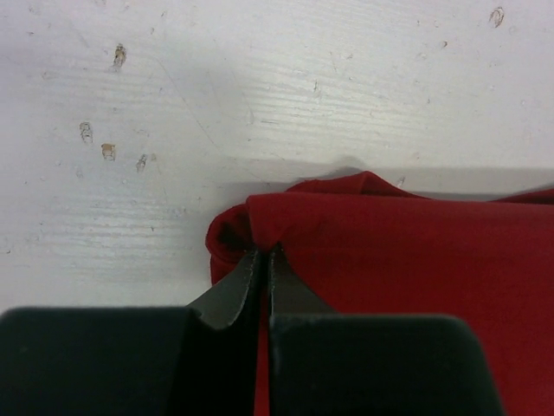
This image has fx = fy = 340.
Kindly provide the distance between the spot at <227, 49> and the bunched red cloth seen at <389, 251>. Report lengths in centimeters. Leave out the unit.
11.2
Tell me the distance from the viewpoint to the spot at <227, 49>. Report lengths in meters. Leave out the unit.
0.136
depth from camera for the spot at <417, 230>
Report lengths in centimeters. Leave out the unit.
15.0
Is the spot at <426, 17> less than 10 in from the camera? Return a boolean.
true
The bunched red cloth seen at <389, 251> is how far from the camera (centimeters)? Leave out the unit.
15.5
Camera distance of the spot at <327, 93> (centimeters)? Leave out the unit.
14.7
